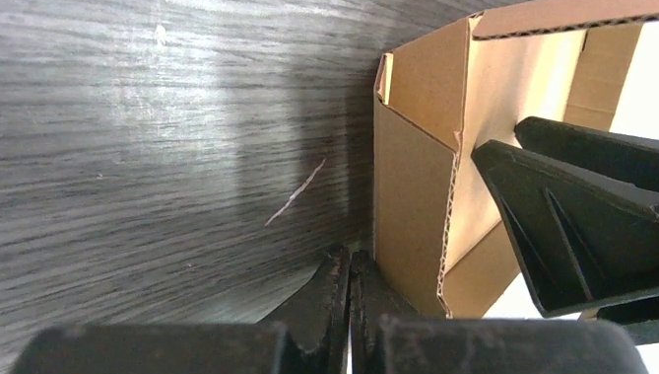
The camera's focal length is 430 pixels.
Of pixel column 250, row 134 and the worktop at column 134, row 111, which lies nearer to the camera? worktop at column 134, row 111
I need to know which is nearer the camera, pixel column 181, row 209 or pixel column 471, row 261. pixel column 181, row 209
Is pixel column 286, row 273 or is pixel column 284, row 77 the farther one from the camera? pixel column 286, row 273
Say the depth of pixel column 147, row 84. [millimeters] Digits only. 84
Distance, pixel column 181, row 209 to the worktop at column 134, row 111 (millimeters)? Digits only. 25
Tell me the distance between the camera and pixel column 232, row 31. [millimeters] Digits only. 93
Say how far pixel column 250, row 134 is from pixel column 471, row 261. [millimeters] Digits only. 170
Taking depth into account, what's the distance between pixel column 286, row 273 and pixel column 147, row 84 (millimeters)? Digits only. 72
